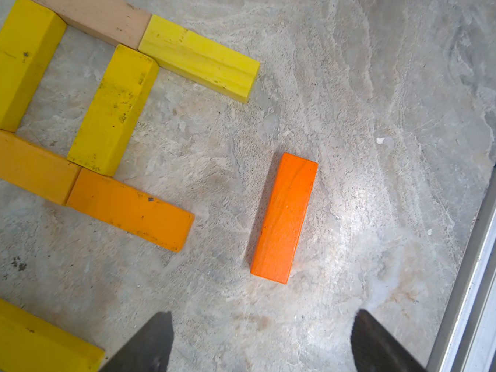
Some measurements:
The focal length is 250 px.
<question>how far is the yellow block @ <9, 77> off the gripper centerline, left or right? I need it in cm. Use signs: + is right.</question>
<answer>-18.2</answer>
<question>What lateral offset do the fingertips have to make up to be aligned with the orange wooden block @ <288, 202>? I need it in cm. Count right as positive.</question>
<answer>2.0</answer>
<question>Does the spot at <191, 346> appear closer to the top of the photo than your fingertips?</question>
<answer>no</answer>
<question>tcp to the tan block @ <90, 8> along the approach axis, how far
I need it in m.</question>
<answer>0.162</answer>
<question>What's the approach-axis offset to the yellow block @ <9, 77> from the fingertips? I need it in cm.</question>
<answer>12.7</answer>
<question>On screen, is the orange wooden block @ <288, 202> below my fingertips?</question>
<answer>no</answer>
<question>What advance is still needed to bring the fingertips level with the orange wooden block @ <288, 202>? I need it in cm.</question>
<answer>9.7</answer>
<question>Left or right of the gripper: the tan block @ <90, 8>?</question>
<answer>left</answer>
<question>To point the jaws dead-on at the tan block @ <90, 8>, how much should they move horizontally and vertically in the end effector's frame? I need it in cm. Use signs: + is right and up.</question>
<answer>(-13.2, 11.1)</answer>
